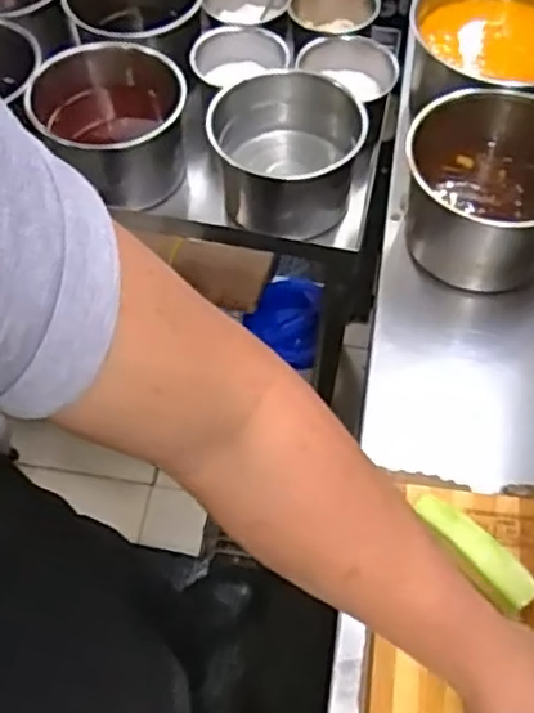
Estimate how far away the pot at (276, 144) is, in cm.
88.7
